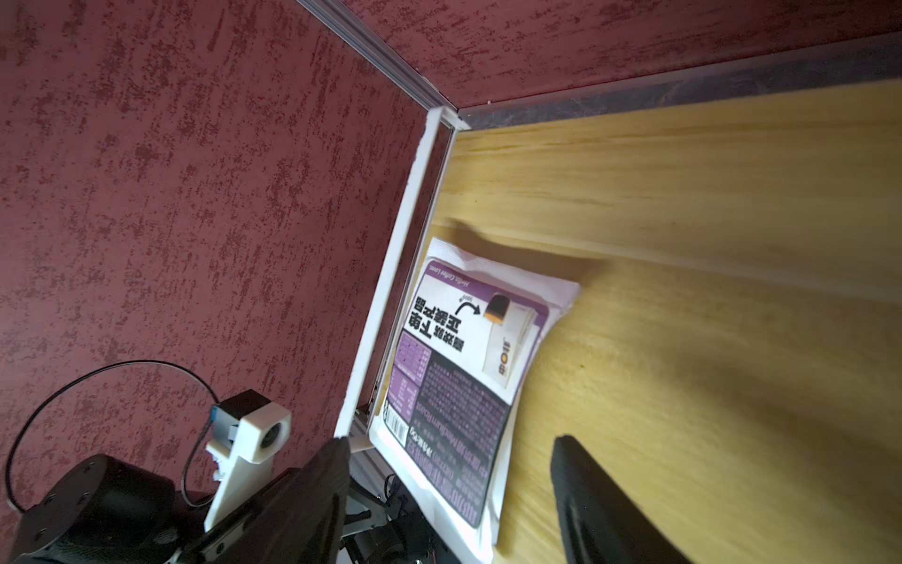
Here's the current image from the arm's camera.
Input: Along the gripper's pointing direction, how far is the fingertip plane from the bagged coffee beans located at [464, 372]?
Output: That'd be 5.3 cm.
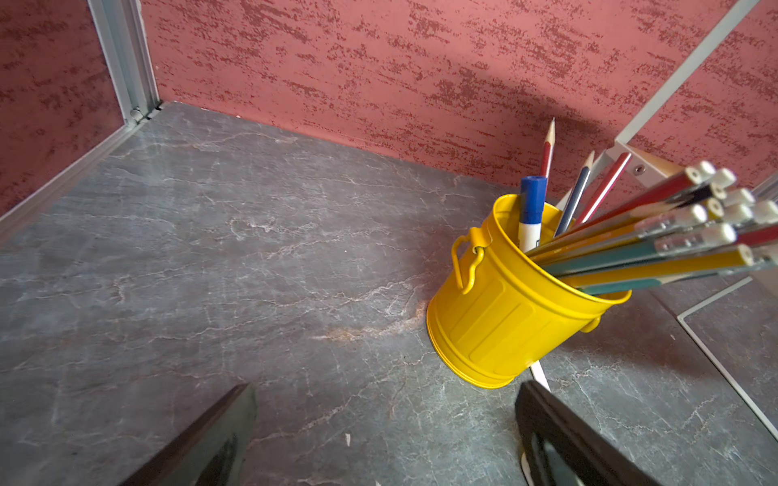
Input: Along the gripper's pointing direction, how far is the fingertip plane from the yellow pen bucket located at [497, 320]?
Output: That'd be 7.6 cm.
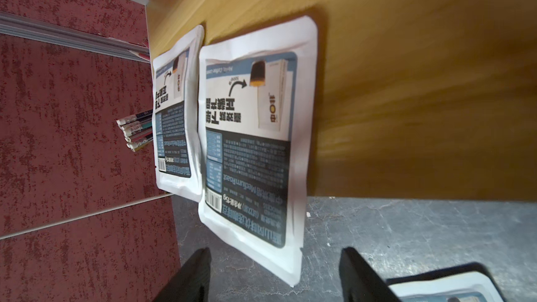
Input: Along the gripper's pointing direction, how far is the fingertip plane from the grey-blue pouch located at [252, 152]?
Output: That'd be 4.4 cm.
